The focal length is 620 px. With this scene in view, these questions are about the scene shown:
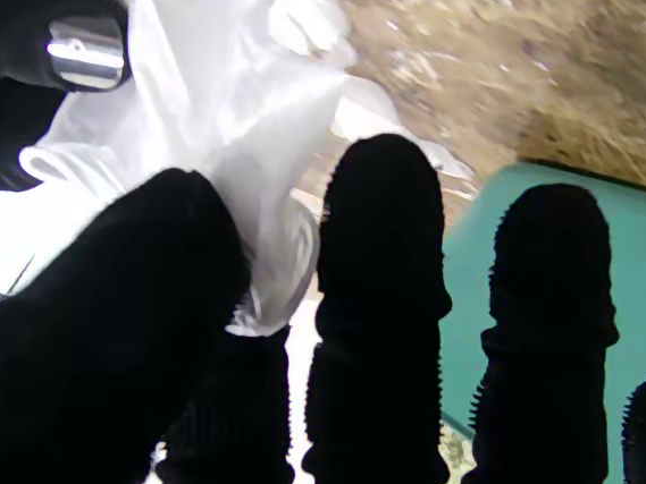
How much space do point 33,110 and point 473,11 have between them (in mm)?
176

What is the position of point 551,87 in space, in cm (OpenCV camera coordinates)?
(9.9, -6.6, 27.8)

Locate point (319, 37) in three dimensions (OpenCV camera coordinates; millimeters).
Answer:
(-2, -109, 351)

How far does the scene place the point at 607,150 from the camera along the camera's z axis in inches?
11.62

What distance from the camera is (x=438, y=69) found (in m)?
0.33

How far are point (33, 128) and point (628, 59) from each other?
20.0cm

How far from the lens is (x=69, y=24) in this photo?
13.4 cm

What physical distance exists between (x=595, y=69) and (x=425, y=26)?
8.5cm

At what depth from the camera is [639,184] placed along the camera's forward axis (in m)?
0.30

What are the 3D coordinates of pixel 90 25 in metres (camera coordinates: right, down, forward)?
(-0.048, -0.044, 0.134)

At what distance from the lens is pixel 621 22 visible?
0.22 meters

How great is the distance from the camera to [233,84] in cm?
12.6

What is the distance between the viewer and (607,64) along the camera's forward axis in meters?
0.24

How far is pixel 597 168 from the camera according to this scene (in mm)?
317

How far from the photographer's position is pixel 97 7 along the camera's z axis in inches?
5.32

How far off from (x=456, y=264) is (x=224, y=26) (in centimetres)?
24.5
